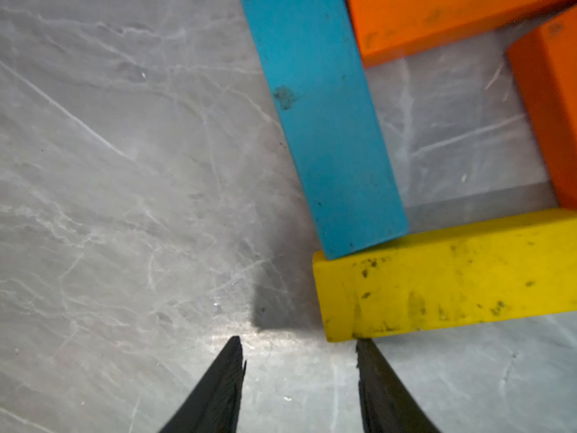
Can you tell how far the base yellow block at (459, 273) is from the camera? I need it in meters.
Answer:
0.079 meters.
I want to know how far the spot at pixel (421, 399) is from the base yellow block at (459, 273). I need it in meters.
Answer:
0.062 meters.
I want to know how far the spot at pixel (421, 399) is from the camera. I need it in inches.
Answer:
4.1 inches.
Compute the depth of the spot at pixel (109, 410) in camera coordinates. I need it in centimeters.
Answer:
12.9 centimeters.
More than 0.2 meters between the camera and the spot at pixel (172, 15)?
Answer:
No.
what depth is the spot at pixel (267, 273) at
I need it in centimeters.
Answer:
10.4 centimeters.
